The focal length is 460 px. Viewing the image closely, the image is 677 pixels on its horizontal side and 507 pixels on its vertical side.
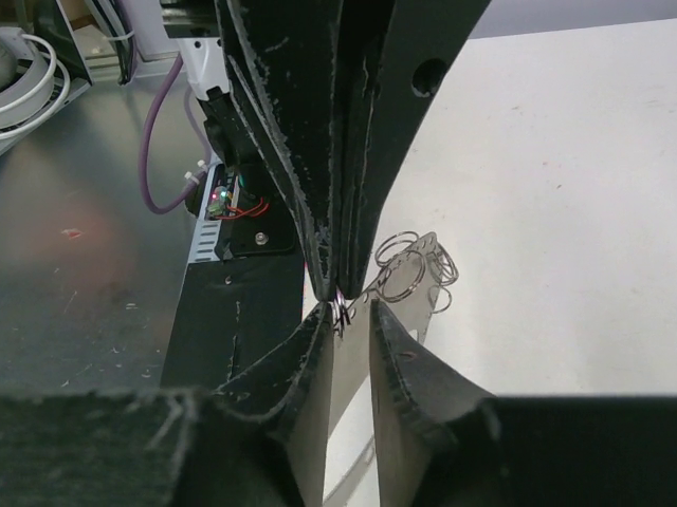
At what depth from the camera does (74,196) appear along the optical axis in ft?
1.87

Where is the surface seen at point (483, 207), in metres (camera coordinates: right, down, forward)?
(0.154, -0.048, 0.477)

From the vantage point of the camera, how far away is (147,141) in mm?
586

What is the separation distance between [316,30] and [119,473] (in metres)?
0.08

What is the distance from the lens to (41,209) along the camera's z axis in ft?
1.86

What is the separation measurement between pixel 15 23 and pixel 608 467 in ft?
3.01

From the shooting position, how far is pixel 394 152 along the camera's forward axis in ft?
0.37

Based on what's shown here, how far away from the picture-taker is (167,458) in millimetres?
31

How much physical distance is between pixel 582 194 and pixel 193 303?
0.41 meters

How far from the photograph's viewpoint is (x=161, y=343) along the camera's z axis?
0.44 metres

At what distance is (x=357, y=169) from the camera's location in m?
0.11

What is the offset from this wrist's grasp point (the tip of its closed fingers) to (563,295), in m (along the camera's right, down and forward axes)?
(0.201, 0.019, 0.259)

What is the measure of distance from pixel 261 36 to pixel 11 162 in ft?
2.27

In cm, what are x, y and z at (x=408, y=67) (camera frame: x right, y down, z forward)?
(1.5, -3.9, 9.6)

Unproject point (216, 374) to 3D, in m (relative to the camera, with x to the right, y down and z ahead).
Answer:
(-0.109, 0.109, 0.412)

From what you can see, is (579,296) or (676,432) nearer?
(676,432)

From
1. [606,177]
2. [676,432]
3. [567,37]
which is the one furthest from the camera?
[567,37]

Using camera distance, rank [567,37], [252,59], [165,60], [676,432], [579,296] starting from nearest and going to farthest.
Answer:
[676,432], [252,59], [579,296], [567,37], [165,60]

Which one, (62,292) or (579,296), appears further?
(62,292)

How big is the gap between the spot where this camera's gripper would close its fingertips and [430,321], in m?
0.28

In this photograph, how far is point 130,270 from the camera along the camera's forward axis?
49.4 cm

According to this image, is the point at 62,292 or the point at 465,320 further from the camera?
the point at 62,292

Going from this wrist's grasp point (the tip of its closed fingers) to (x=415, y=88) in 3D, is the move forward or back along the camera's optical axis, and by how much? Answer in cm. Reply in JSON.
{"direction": "back", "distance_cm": 4.8}

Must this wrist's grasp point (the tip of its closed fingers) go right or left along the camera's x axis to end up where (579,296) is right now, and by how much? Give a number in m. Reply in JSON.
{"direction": "right", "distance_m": 0.215}

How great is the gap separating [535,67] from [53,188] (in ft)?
2.11

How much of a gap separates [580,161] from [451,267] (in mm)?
204

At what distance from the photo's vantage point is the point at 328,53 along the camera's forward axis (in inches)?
3.55
